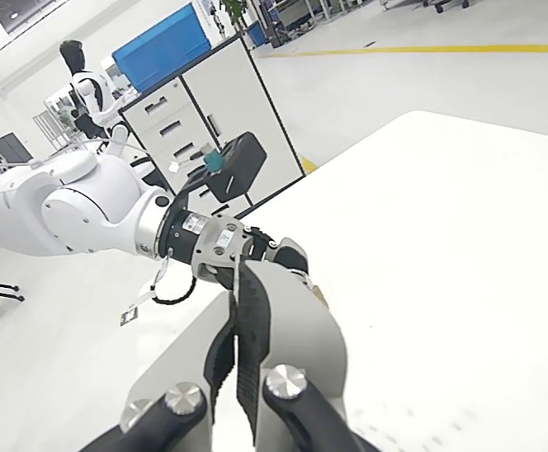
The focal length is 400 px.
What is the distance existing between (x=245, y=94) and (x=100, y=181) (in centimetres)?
196.4

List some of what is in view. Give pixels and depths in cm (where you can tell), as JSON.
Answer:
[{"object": "brass lock", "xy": [319, 294]}, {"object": "grey drawer cabinet", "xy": [211, 115], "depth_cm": 225.6}]

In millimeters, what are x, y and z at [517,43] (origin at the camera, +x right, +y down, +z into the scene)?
(1540, -1146, 2815)

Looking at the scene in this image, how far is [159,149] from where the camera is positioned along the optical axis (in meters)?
2.233

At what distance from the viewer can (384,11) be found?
5.658 metres

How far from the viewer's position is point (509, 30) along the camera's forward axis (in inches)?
120.87

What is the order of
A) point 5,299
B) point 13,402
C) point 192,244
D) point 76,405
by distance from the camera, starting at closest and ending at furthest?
point 192,244 < point 76,405 < point 13,402 < point 5,299

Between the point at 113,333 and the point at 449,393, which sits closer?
the point at 449,393

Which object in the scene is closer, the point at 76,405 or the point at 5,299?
the point at 76,405

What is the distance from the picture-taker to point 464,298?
14.47 inches

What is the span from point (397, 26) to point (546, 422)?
201.58 inches

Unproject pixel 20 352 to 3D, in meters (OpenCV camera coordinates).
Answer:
(-1.887, 0.924, 2.629)

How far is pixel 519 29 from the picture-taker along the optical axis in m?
2.990

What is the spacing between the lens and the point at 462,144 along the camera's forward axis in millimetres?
579

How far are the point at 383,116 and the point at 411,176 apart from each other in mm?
2480

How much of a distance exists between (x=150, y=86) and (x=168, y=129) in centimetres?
33.9

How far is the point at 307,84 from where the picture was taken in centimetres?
456.2

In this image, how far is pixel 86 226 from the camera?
1.333ft
